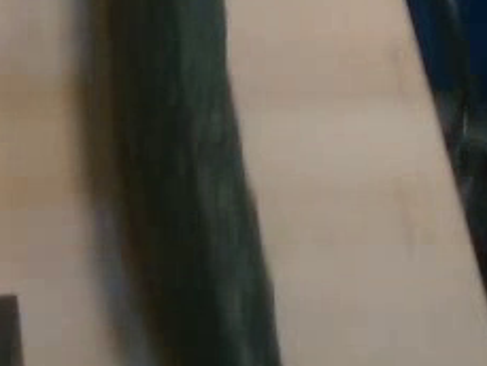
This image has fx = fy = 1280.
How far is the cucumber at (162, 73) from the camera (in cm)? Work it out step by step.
Real size ≈ 3.4 cm
Edge pixels: (110, 79), (226, 66)
Size in the image = sqrt((226 - 110)^2 + (79 - 66)^2) = 117 px
Distance from the camera = focal length * real size / size in the image = 1280 * 3.4 / 117 = 37.2 cm
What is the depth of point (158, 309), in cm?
35.3
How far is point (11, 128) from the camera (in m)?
0.37
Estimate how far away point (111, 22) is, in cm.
37.6
